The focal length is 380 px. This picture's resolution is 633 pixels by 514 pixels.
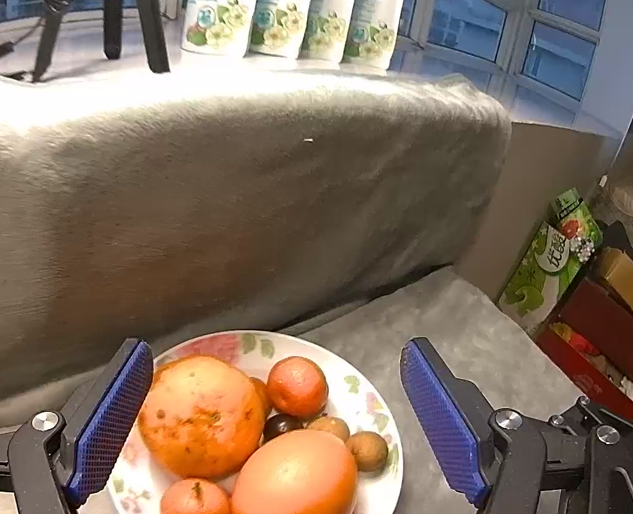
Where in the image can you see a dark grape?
(280, 425)

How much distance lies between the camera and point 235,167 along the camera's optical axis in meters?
0.196

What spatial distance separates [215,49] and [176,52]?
0.049 meters

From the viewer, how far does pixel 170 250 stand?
0.198 meters

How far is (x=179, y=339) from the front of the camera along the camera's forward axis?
0.839 feet

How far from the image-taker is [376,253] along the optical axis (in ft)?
1.068

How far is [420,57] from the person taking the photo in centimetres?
124.0

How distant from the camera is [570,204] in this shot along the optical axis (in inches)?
23.49

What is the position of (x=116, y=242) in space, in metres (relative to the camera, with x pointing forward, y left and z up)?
(0.172, 0.099, 0.007)

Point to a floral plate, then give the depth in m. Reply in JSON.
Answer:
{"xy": [370, 405], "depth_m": 0.242}

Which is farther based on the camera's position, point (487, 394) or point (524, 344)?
point (524, 344)

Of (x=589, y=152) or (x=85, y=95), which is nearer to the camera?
(x=85, y=95)

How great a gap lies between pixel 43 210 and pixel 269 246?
144 millimetres

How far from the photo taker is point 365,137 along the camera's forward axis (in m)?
0.241

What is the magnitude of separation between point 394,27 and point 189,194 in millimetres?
354

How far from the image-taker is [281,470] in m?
0.163

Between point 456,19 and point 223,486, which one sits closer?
point 223,486

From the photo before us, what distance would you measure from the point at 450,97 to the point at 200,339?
11.35 inches

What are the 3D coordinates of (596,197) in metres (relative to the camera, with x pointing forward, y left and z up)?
(0.888, -0.831, 0.159)
